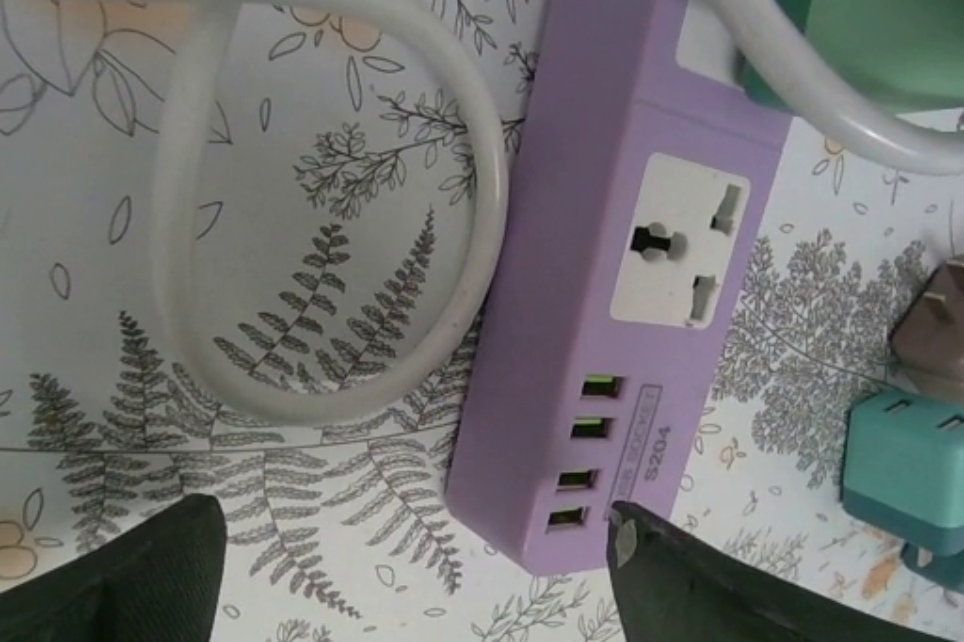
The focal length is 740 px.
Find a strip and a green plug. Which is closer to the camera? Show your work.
Strip: at (612, 324), depth ≈ 15.0 cm
Green plug: at (895, 23), depth ≈ 11.8 cm
Compare the depths: 11.8 < 15.0
Answer: green plug
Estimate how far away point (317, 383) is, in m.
0.16
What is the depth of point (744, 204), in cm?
16.0
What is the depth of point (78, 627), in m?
0.09
